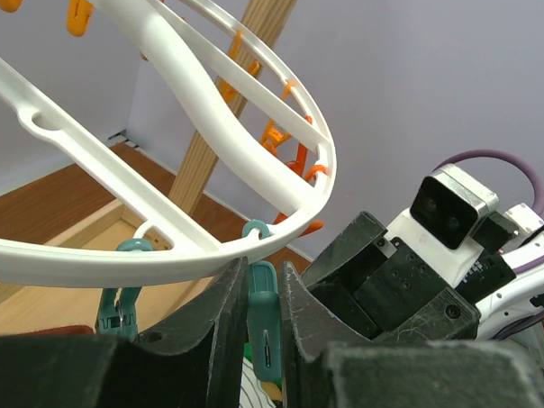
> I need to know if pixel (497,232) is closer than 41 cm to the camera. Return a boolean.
True
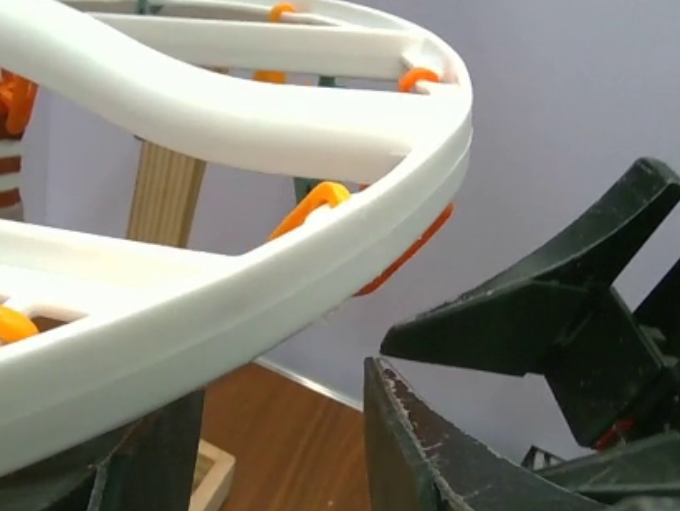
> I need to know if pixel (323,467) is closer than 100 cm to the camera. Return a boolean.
True
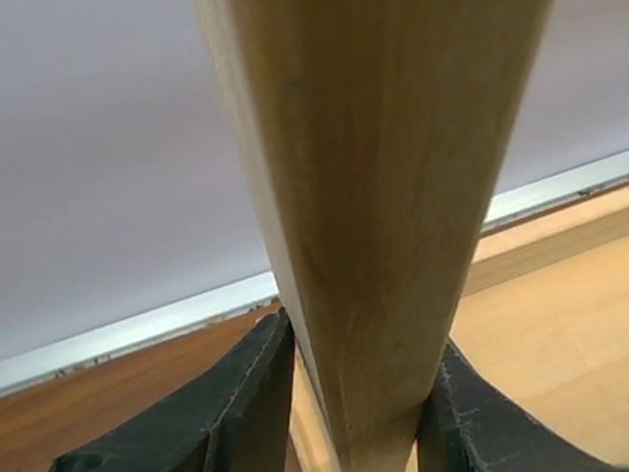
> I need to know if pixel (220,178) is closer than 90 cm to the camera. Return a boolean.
True
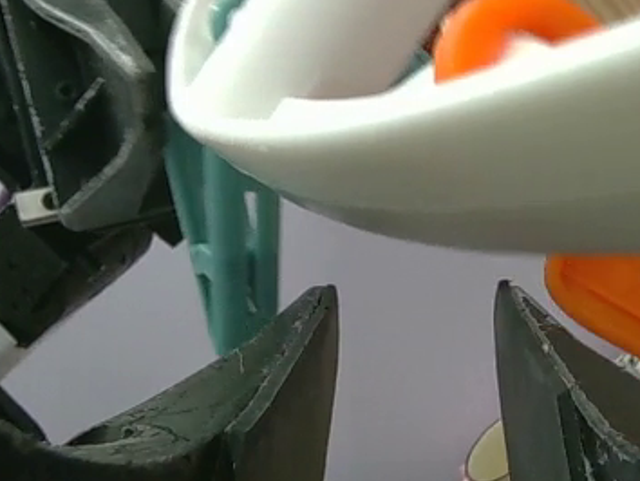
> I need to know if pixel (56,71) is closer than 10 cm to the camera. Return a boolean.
False
